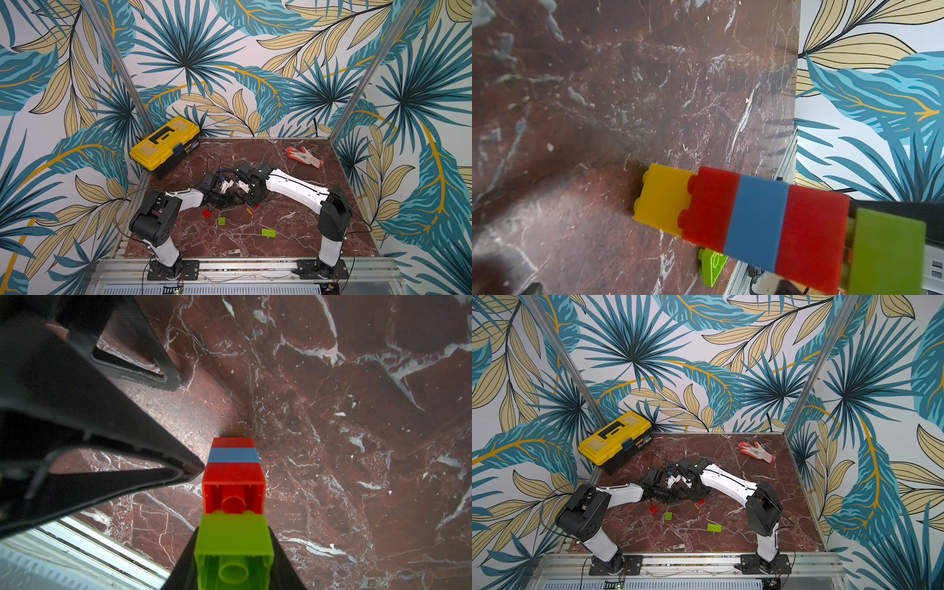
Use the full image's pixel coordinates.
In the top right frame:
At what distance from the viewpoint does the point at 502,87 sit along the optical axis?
7.7 cm

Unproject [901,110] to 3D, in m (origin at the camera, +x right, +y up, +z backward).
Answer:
(0.396, 0.073, -0.641)

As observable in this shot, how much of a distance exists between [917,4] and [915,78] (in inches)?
5.06

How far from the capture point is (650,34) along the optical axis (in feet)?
0.481

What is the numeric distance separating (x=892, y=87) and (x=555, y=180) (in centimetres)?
69.6

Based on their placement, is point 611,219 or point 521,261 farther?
point 611,219

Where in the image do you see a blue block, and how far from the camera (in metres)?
(757, 229), 0.106 metres

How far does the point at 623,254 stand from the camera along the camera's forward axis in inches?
5.82

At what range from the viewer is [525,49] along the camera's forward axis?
83 mm

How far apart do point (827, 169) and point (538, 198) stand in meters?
0.763

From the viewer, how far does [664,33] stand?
0.521ft

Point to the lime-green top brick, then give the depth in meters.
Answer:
[888, 258], 0.105 meters

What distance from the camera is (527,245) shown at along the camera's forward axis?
0.304 ft

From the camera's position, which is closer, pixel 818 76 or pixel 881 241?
pixel 881 241

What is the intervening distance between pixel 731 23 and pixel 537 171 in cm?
21.9

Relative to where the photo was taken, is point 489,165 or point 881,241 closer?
point 489,165

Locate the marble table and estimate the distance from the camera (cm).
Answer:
(487,71), 7.2 cm

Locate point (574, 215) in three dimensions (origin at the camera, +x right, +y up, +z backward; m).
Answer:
(-0.061, -0.029, -0.112)

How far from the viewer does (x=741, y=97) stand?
0.307 meters

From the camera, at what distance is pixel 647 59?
147mm
